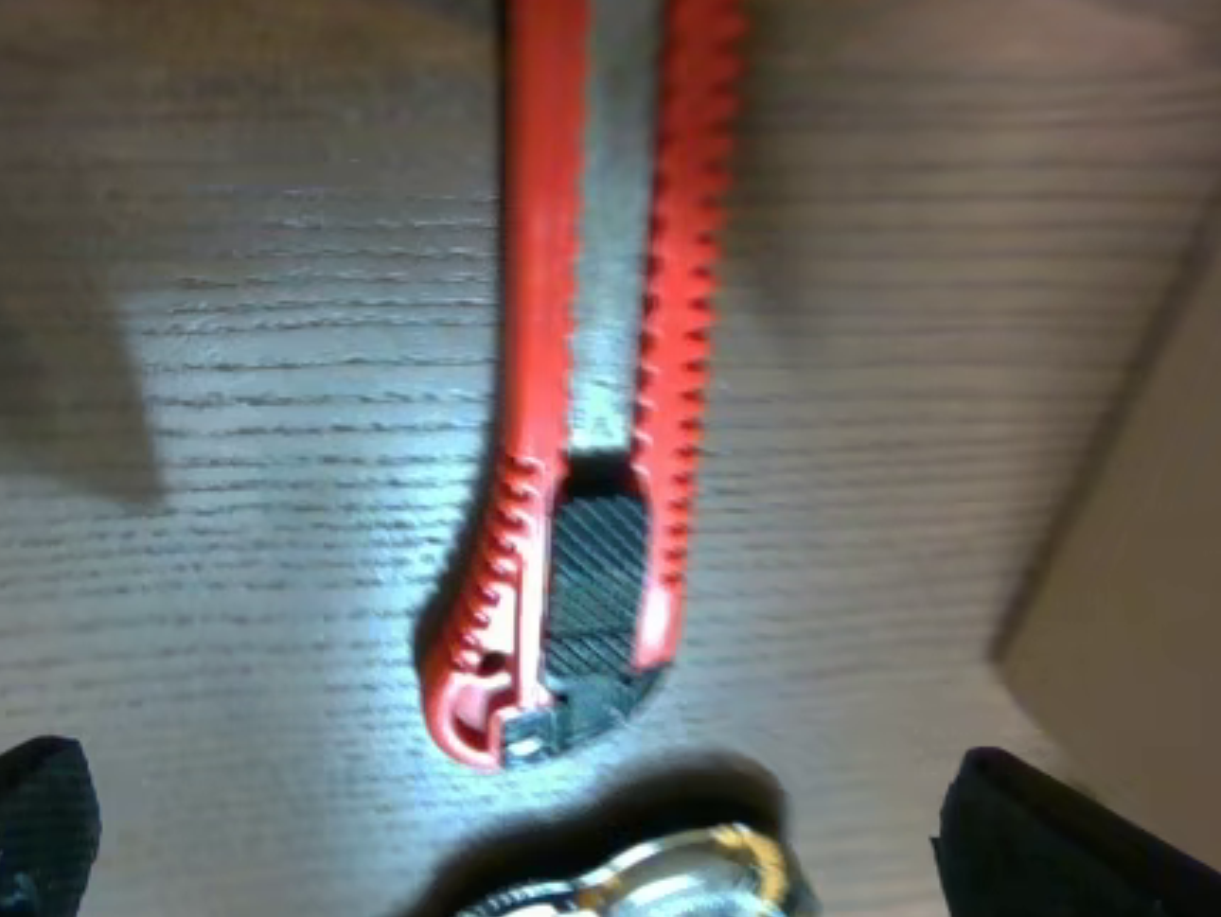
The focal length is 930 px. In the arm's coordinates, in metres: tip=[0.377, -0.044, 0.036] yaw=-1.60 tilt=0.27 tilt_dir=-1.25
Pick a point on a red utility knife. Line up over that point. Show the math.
Red utility knife: pixel (557, 634)
Where the gripper would land: (433, 596)
Error right in the image ≈ 0.017 m
Error up in the image ≈ -0.006 m
Image right, in the arm's axes = (cos(yaw), sin(yaw)) = (cos(-1.60), sin(-1.60)) = (-0.029, -1.000)
Image up, in the arm's axes = (-sin(yaw), cos(yaw)) = (1.000, -0.029)
Move = error right × image right + error up × image up = 0.017 × (-0.029, -1.000) + (-0.006) × (1.000, -0.029) = (-0.006, -0.017) m
Goal = tip + move = (0.377, -0.044) + (-0.006, -0.017) = (0.371, -0.061) m
Length of the move = √((-0.006)² + (-0.017)²) = 0.018 m
Lined up before the move (within 0.02 m)? 0.018 < 0.02, so yes
